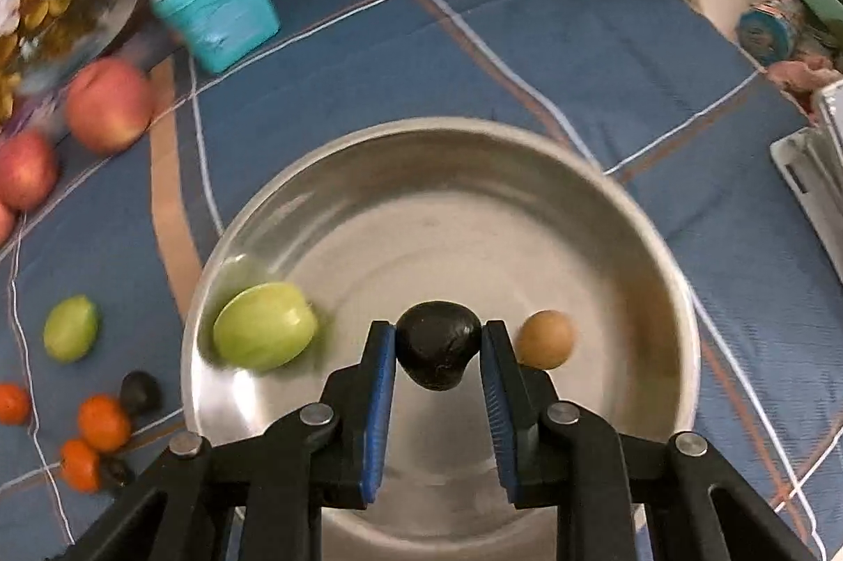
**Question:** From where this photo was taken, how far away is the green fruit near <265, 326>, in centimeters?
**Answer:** ~17.6 centimeters

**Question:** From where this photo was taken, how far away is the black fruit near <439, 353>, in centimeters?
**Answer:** ~11.5 centimeters

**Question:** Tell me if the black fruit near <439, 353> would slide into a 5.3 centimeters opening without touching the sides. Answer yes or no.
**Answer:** Yes

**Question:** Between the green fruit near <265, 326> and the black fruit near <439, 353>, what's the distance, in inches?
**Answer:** ~3.8 inches

